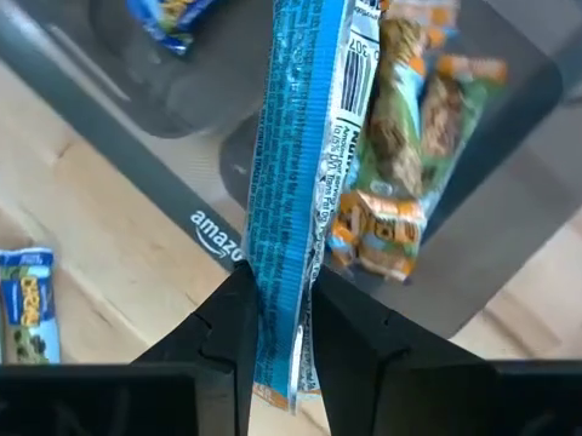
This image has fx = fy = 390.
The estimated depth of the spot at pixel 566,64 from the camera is 0.26 m.
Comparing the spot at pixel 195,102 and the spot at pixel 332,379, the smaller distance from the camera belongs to the spot at pixel 332,379.
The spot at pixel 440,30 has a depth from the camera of 0.23 m.
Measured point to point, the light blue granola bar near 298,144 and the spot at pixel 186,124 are 0.18 m apart.
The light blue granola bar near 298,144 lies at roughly 0.09 m from the camera.
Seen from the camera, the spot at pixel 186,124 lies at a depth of 0.25 m.
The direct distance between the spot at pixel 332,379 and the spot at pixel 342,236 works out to 0.15 m.
